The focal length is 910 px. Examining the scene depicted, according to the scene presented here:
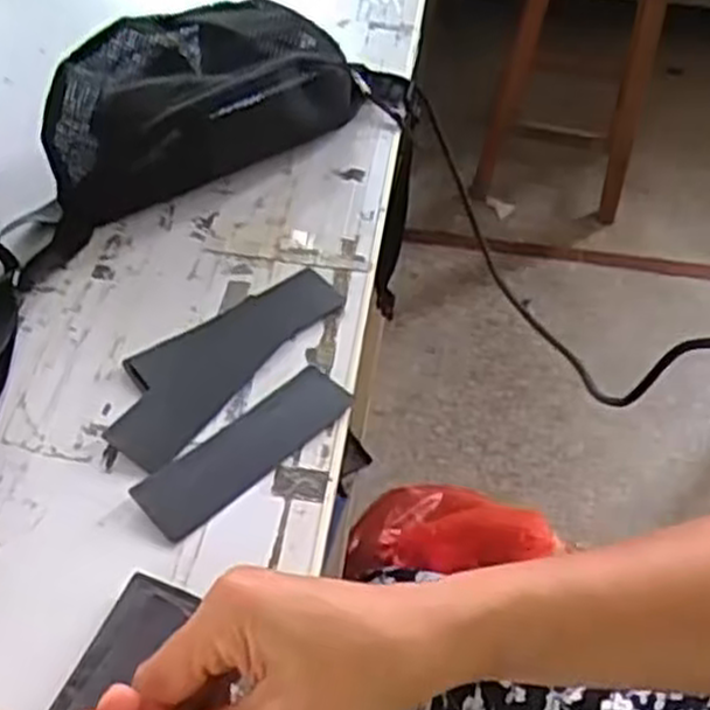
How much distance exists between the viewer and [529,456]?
4.936ft

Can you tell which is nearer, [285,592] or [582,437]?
[285,592]

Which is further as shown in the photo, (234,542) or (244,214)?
(244,214)

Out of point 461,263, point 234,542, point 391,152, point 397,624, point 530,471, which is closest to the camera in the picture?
point 397,624

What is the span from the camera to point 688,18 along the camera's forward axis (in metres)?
2.140

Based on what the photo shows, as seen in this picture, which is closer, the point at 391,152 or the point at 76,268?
the point at 76,268

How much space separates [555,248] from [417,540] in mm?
813

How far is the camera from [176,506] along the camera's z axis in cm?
53.9

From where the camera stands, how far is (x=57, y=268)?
25.66 inches

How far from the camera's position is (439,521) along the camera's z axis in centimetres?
123.6

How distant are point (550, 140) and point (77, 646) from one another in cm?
149.0

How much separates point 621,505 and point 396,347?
1.513 feet

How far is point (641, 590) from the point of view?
0.361 meters

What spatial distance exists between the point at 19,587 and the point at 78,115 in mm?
353

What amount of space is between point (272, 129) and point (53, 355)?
248 mm

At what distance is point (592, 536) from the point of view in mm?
1404

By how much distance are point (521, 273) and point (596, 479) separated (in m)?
0.454

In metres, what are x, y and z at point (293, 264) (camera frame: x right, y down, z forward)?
(-0.045, -0.067, 0.671)

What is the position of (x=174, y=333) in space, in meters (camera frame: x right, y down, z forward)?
(-0.124, -0.015, 0.625)

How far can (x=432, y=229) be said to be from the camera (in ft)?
5.965

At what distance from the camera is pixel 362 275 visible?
66.6cm

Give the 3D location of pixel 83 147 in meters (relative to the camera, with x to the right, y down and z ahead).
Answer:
(-0.205, -0.156, 0.686)

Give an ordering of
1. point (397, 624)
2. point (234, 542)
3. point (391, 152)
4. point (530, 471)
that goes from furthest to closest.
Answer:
1. point (530, 471)
2. point (391, 152)
3. point (234, 542)
4. point (397, 624)
